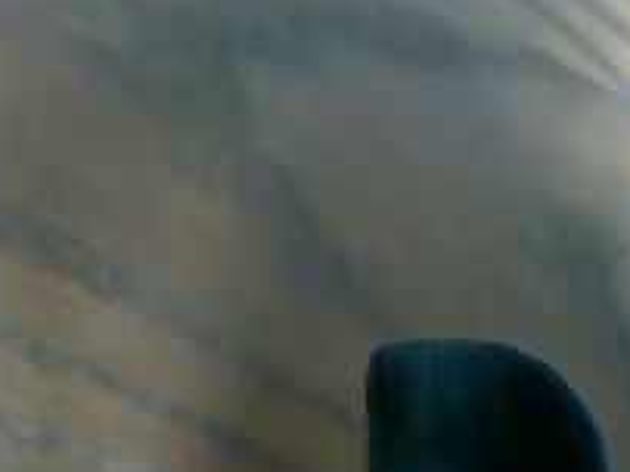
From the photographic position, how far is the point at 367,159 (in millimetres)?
191

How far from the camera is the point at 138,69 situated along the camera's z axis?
7.12 inches

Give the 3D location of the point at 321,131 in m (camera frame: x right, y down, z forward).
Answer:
(0.002, -0.019, 0.189)

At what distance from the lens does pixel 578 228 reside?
7.99 inches

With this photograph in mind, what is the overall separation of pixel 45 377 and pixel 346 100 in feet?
0.231

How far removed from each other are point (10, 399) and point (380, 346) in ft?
0.204

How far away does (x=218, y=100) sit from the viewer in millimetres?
184

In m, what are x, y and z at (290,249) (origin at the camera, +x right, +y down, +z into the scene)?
(-0.004, 0.003, 0.185)

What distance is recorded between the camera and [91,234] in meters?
0.176

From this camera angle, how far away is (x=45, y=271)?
173 mm

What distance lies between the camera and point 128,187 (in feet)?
0.586

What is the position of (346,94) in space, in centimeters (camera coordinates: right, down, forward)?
(0.7, -2.6, 19.1)

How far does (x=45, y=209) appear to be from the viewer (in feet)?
0.572

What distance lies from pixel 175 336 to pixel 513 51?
86 mm

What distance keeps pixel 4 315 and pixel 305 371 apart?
0.162ft

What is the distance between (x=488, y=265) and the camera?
0.643ft

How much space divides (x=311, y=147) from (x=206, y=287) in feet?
0.104

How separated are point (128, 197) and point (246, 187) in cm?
2.0
